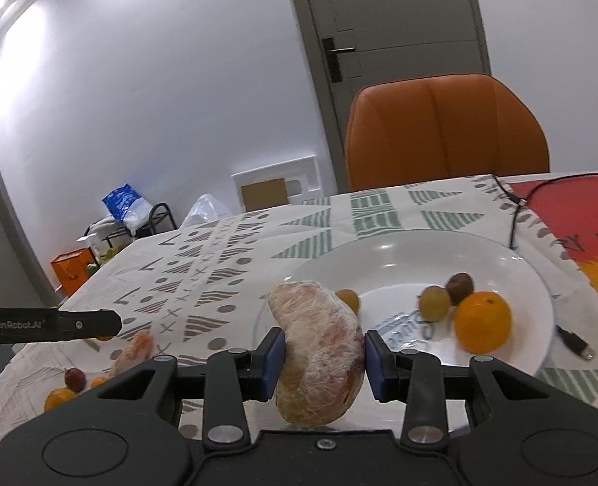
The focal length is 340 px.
Question: From where this photo was taken, how far away is the spot at pixel <83, 221>?
Answer: 2.10 meters

Question: camera to the spot at pixel <59, 110> distance pls
Answer: 1.75 meters

Question: Does the spot at pixel <110, 392> sit beyond the 0.1 meters mark from the camera? Answer yes or no.
Answer: No

Question: Say which is nearer to the lens: the spot at pixel <343, 312> or the spot at pixel <147, 141>.
Answer: The spot at pixel <343, 312>

Question: Can you see whether the spot at pixel <492, 32> or the spot at pixel <252, 88> is farther from the camera?
Answer: The spot at pixel <252, 88>

